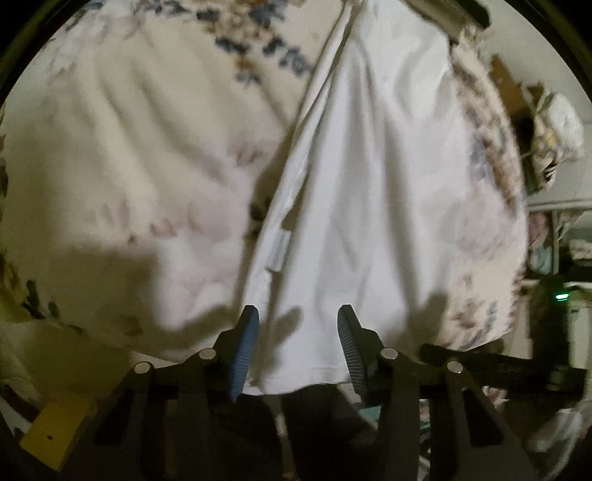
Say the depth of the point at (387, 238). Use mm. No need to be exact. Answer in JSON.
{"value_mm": 158}
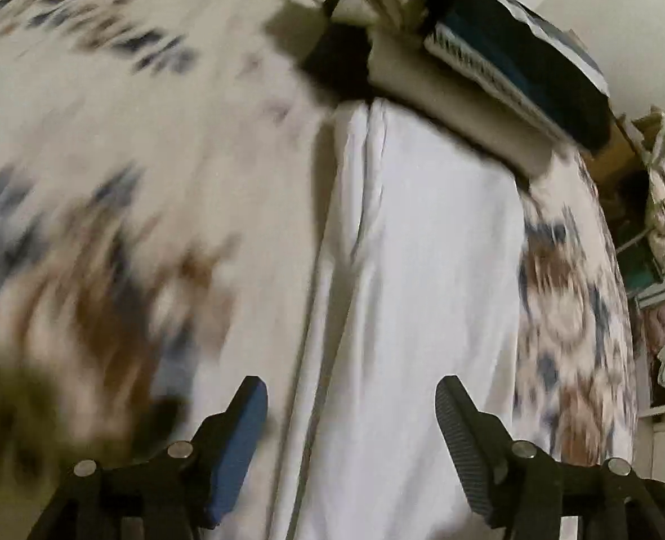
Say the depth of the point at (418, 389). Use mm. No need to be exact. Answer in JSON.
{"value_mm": 216}
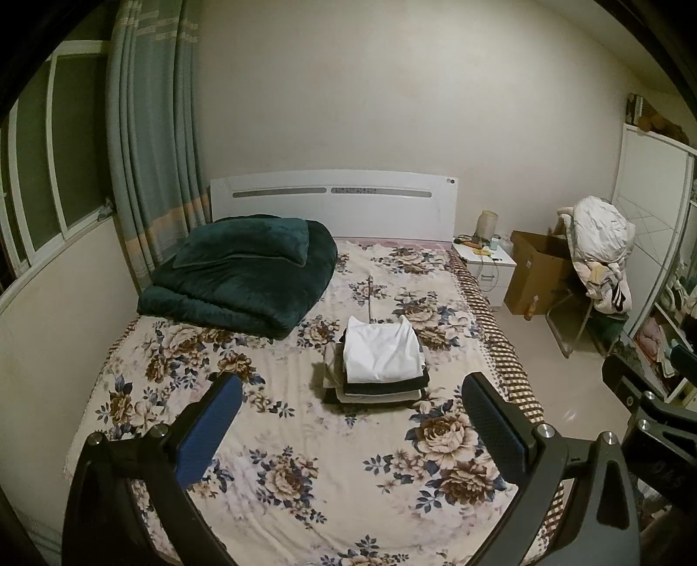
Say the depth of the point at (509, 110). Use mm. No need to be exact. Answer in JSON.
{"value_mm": 1272}
